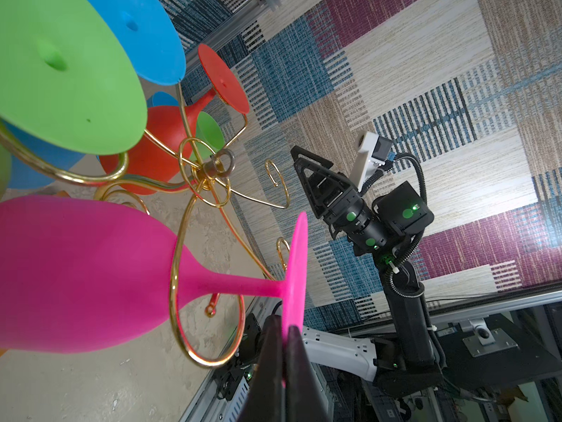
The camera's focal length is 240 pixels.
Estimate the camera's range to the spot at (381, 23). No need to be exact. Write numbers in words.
Twenty-four inches.

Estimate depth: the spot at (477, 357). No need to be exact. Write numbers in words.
Twenty-six inches.

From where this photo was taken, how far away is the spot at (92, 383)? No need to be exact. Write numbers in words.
Thirteen inches.

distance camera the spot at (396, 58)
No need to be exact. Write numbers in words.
Twenty-four inches.

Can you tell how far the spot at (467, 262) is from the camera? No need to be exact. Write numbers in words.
Twenty-seven inches.

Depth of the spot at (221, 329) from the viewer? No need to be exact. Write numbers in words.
Twenty-three inches.

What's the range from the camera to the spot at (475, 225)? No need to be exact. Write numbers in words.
Twenty-six inches.

